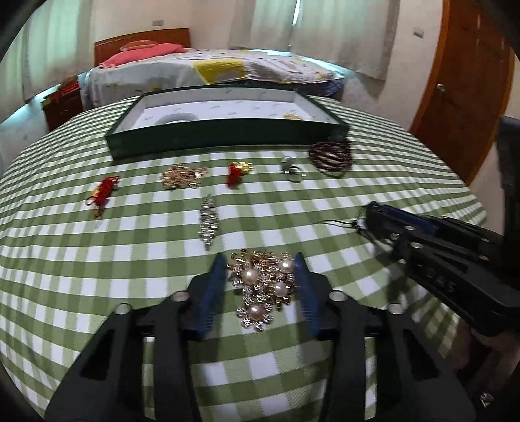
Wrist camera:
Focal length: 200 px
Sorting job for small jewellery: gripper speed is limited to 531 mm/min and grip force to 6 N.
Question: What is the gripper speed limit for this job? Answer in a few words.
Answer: 531 mm/min

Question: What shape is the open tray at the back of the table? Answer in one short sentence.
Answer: The tray is rectangular.

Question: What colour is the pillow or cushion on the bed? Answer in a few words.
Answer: Red

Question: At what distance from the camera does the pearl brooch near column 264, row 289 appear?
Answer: ~113 mm.

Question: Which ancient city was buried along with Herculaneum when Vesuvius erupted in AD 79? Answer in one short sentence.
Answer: Pompeii was buried along with Herculaneum.

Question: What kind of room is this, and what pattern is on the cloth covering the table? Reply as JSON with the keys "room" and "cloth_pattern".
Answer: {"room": "bedroom", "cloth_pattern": "checked"}

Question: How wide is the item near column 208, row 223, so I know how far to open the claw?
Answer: ~16 mm.

